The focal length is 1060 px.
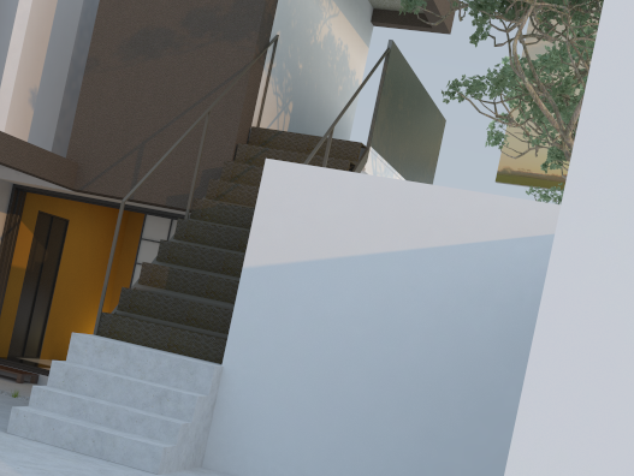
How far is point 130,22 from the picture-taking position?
34.4ft

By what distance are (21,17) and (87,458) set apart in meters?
6.09

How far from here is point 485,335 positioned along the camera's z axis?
702 cm

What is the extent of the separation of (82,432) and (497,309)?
2851mm

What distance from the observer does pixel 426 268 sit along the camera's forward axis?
7.19m

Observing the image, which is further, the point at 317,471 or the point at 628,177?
the point at 317,471

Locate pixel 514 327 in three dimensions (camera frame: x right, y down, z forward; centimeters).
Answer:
(128, 59, 697)

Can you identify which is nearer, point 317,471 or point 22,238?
point 317,471

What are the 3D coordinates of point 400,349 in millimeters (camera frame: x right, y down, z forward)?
(558, 751, 7158)

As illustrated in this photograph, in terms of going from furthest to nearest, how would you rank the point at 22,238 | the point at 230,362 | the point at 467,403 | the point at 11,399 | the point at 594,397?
the point at 22,238, the point at 11,399, the point at 230,362, the point at 467,403, the point at 594,397

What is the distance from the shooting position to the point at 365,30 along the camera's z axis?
43.8 feet

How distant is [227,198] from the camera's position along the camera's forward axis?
9.45 meters

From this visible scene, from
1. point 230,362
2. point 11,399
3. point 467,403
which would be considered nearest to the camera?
point 467,403

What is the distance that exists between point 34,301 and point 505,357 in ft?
22.8

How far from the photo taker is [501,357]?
6.97 m

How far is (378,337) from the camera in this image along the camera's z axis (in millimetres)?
7211

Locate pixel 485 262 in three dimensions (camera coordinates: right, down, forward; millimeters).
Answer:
(1108, 167, 7084)

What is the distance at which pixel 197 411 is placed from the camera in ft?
23.5

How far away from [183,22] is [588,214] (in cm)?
789

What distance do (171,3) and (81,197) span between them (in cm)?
227

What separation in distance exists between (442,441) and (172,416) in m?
1.82

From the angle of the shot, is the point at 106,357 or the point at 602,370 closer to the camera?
the point at 602,370

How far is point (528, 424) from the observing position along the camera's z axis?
2.95 meters
